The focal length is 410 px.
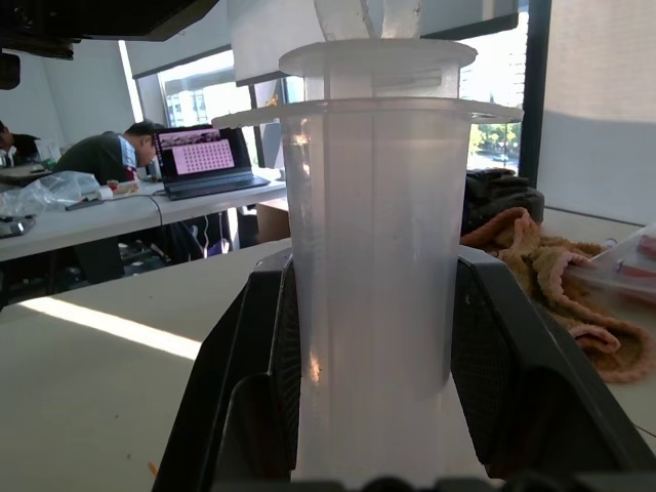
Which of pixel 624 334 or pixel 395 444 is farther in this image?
pixel 624 334

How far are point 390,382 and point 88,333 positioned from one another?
0.42 metres

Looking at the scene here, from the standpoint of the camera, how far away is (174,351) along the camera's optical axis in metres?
0.37

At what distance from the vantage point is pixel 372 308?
7.9 cm

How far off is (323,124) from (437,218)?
0.03 meters

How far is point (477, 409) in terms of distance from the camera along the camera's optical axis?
0.235 feet

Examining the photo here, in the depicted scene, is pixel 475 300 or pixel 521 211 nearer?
pixel 475 300

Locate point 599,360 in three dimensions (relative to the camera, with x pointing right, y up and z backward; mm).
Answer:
(201, -85, -290)

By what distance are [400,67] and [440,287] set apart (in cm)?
4.2

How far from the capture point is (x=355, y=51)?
2.80 inches

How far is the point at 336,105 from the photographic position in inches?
2.70

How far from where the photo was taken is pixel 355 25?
7.7 cm

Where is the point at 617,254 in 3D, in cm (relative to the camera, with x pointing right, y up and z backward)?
(26.1, -0.9, -35.3)

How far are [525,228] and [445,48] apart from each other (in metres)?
0.45

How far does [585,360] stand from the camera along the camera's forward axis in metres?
0.06

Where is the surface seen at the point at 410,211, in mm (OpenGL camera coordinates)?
(16, 6, -74)

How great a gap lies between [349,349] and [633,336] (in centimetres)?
31.9

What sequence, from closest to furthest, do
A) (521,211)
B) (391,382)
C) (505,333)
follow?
1. (505,333)
2. (391,382)
3. (521,211)

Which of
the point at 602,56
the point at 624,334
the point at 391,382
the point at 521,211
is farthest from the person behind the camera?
the point at 602,56

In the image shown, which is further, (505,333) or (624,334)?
(624,334)

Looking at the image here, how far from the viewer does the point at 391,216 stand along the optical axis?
0.07 meters

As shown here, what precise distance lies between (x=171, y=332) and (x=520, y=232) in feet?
1.30

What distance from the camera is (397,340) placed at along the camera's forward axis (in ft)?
0.26
